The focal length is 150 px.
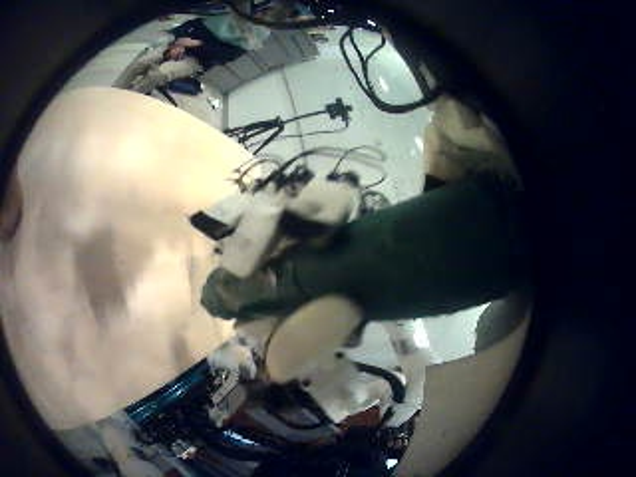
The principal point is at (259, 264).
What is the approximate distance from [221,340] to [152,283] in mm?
295

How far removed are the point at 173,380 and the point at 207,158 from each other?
706mm

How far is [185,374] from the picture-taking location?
361mm

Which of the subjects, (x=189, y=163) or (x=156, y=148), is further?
(x=189, y=163)

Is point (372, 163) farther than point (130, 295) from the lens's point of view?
Yes

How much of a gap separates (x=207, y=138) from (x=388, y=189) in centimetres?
103.0

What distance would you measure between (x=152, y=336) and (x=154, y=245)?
20.5 cm

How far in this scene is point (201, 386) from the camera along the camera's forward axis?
401mm

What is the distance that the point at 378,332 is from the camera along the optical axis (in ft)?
2.730

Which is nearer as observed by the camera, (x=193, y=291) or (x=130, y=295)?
(x=130, y=295)

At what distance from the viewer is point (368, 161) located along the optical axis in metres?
0.722

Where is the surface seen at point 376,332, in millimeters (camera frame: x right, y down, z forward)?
(817, 491, 841)

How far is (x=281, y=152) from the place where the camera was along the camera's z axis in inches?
41.27

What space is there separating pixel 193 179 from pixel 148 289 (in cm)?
31.7

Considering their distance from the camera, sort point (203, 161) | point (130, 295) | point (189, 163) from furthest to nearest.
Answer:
point (203, 161) → point (189, 163) → point (130, 295)

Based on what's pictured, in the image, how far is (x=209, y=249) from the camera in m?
0.429

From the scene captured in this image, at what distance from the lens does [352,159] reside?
2.550 ft

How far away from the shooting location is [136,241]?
9.68 inches

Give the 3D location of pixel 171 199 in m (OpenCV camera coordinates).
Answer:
(-0.225, -0.161, 0.314)

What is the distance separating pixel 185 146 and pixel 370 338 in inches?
57.33

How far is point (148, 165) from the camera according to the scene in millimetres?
246

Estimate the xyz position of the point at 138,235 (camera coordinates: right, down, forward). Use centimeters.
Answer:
(-26.0, -6.1, 24.9)

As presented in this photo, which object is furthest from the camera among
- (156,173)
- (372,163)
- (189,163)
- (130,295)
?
(372,163)
